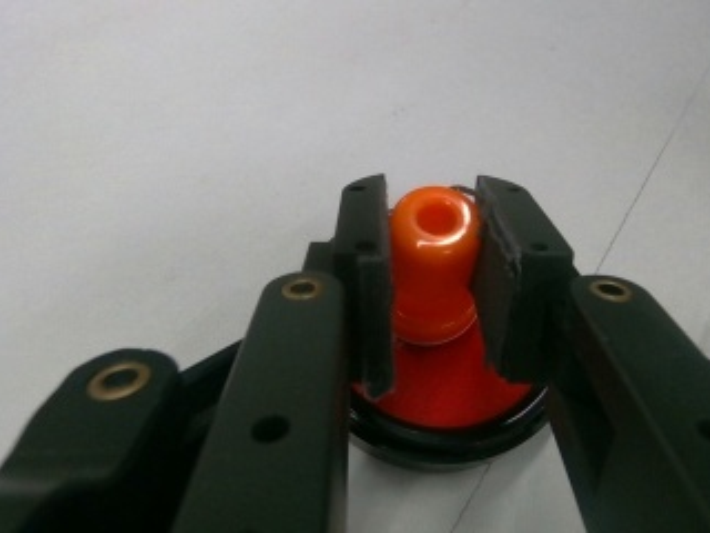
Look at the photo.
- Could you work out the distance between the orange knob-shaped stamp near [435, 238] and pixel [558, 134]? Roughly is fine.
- 104 millimetres
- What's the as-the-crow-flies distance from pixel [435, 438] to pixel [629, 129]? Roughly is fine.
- 143 millimetres
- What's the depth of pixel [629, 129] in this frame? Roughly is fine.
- 172 millimetres
